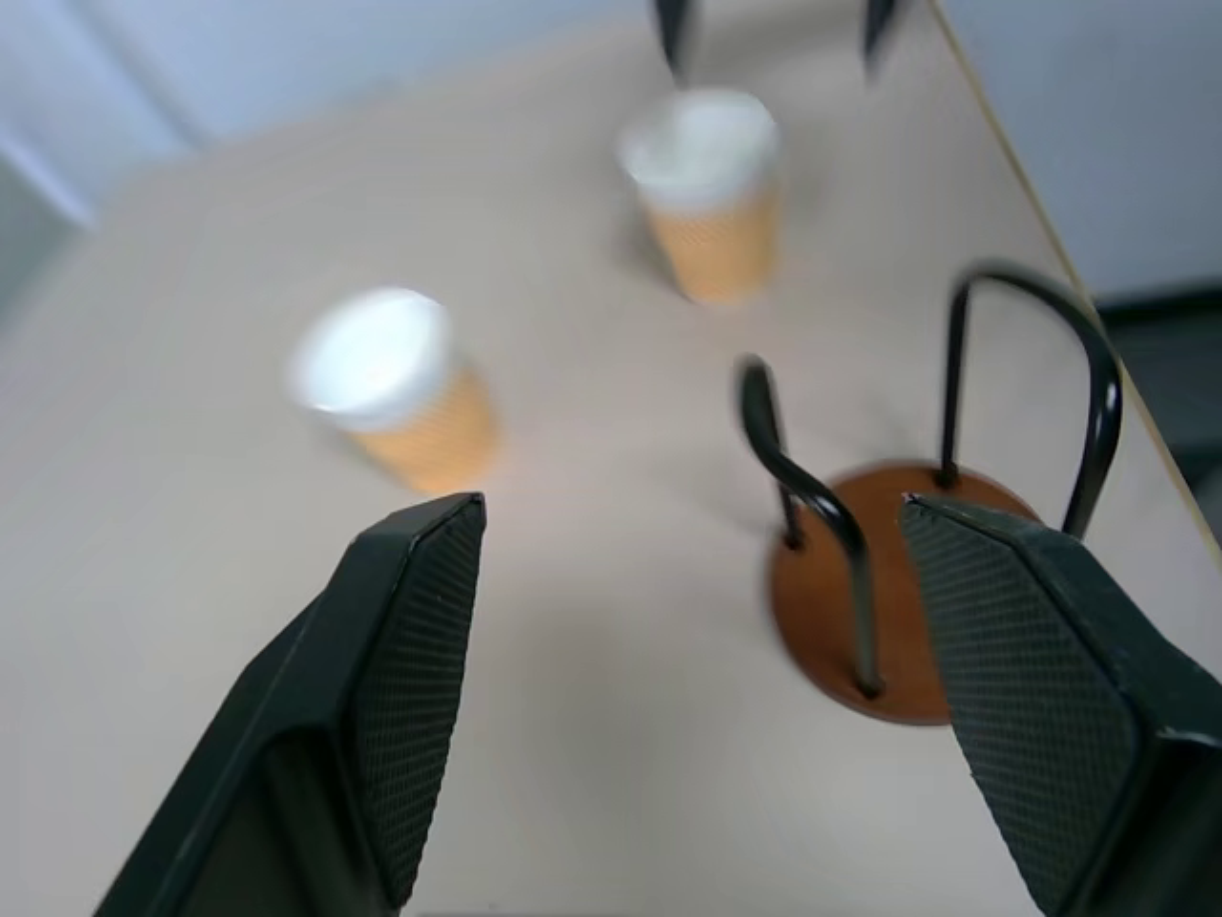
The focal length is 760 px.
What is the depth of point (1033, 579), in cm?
7.3
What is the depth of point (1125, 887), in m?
0.063
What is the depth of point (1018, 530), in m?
0.080
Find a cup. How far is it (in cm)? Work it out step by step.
Location: (379, 367)
Opposite edges: (361, 446), (450, 327)
Span in the image = sqrt((450 - 361)^2 + (446 - 327)^2) = 149 px
Actual span: about 6.9 cm
Depth = focal length * actual span / span in the image = 760 * 6.9 / 149 = 35.2 cm
